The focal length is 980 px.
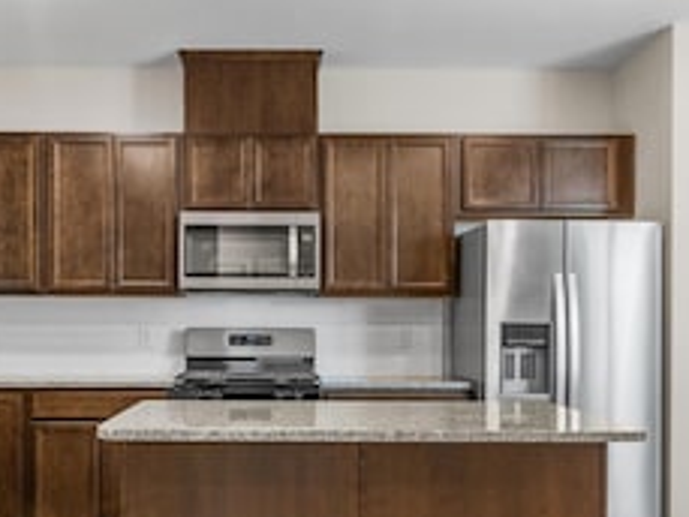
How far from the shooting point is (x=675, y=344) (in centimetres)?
501

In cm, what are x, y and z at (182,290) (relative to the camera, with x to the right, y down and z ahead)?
(-89, 18, 531)

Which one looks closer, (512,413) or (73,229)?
(512,413)

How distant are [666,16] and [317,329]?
2421mm

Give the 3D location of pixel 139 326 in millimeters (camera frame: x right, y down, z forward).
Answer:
(-1198, 402, 5642)

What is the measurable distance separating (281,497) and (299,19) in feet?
8.88

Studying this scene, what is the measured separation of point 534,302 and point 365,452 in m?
2.20

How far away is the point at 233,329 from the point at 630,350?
84.5 inches

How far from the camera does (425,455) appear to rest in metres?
3.00

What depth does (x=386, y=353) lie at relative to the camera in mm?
5738

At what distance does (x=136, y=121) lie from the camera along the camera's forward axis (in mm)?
5723

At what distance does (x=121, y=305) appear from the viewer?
5628mm

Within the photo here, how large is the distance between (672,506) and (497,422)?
7.68ft

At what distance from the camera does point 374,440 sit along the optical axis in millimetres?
2830

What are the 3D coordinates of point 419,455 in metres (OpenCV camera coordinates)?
(0.23, 0.61, 3.00)

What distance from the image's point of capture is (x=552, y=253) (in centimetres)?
500

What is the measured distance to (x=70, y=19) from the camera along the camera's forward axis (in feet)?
15.9

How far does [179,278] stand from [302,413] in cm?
223

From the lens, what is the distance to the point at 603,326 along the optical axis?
4.99 meters

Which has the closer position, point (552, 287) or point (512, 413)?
point (512, 413)
